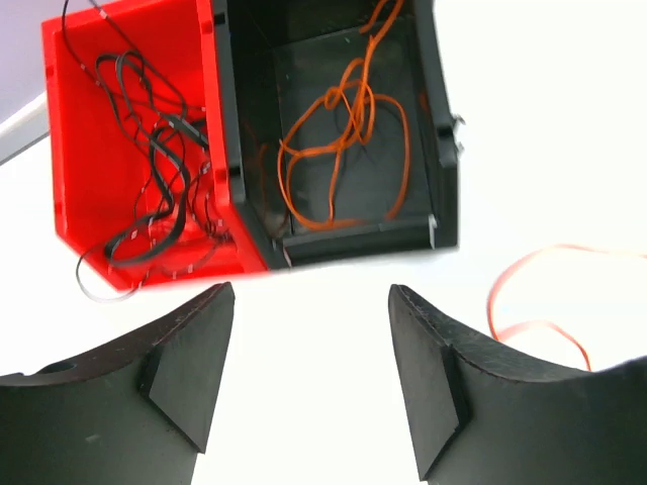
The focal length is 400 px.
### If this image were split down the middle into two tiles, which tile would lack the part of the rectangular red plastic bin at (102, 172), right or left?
right

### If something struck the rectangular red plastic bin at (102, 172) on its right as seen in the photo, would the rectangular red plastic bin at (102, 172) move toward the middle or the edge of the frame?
the edge

